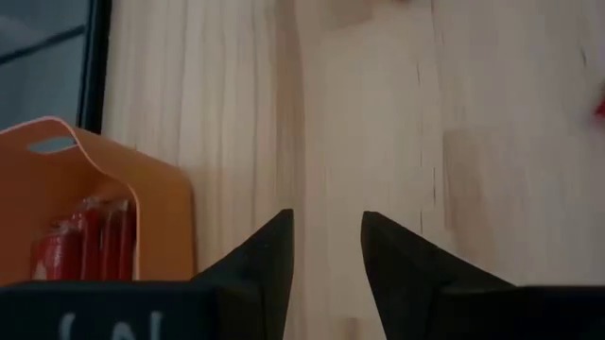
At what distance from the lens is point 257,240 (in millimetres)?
79

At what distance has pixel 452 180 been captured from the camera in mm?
219

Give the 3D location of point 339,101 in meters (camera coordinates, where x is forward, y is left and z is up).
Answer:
(0.260, -0.030, 0.061)

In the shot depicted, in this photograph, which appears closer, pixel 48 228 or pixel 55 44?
pixel 48 228

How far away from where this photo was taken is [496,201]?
0.21 m

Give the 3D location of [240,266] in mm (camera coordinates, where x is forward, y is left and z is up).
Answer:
(65, 14, -20)

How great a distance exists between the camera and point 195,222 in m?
0.30

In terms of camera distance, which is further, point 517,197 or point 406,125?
point 406,125

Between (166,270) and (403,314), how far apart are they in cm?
22.8

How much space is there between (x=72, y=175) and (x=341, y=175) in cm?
27.7

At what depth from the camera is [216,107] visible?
1.018 feet

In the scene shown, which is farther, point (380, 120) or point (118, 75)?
point (118, 75)

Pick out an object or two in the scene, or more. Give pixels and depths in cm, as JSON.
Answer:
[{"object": "basket", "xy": [142, 204], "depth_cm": 23.3}]

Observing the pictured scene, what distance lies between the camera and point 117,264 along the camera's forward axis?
0.28 m

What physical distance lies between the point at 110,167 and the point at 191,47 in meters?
0.18

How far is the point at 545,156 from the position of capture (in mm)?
200

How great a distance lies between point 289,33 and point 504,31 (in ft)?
0.58

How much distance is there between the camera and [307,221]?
257 millimetres
